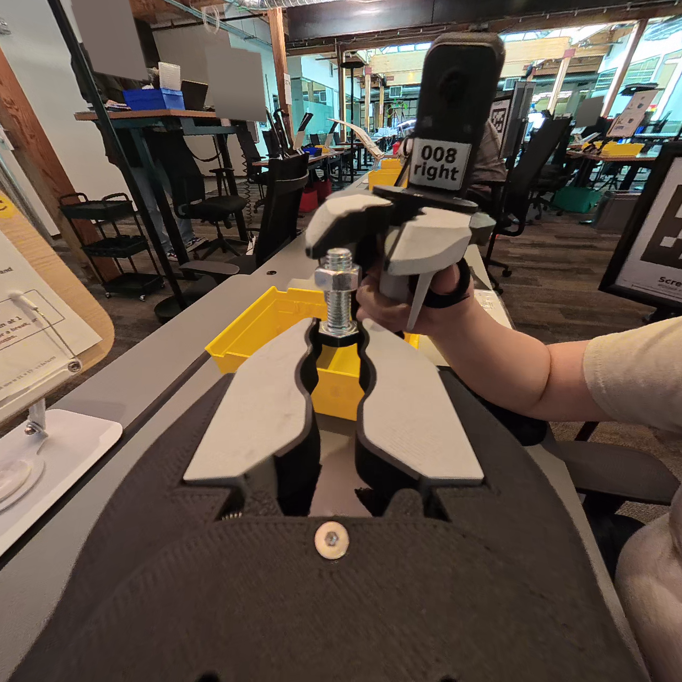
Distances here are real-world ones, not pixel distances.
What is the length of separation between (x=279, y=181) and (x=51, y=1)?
124.7cm

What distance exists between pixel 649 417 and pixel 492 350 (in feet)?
0.54

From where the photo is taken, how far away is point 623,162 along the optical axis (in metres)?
3.17

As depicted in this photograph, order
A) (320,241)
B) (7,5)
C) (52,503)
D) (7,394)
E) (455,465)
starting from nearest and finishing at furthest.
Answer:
(455,465) → (320,241) → (7,394) → (52,503) → (7,5)

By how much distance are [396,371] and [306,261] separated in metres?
1.00

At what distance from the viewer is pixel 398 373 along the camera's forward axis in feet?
0.31

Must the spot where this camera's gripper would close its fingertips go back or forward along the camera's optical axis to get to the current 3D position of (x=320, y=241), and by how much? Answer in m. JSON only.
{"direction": "back", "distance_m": 0.027}

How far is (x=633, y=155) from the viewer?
10.194ft

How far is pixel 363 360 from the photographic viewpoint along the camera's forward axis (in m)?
0.10

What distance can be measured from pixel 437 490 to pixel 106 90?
294.8cm

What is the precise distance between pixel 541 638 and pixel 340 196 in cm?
18.1

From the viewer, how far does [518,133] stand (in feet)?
4.90

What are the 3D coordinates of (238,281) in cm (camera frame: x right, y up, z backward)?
(-30.1, 17.5, -84.0)

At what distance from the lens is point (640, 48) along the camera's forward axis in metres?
4.61

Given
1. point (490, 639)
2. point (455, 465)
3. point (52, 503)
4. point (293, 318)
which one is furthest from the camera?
point (293, 318)

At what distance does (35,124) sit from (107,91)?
61.5cm

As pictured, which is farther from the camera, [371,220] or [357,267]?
[371,220]

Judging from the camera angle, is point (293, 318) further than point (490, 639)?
Yes

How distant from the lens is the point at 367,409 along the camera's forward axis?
80 mm

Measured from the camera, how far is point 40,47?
3.41 meters

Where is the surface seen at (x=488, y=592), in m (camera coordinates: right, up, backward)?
(0.023, -0.039, -0.044)

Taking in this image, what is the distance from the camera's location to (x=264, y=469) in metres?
0.07

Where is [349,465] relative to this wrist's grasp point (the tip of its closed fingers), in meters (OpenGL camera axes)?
(0.011, -0.169, -0.223)

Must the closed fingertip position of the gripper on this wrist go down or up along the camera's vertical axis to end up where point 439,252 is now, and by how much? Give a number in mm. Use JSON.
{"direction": "up", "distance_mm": 27}

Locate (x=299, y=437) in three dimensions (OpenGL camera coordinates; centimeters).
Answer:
(-1.0, -2.4, -7.2)

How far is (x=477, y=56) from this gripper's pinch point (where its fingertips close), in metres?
0.17

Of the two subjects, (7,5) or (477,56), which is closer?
(477,56)
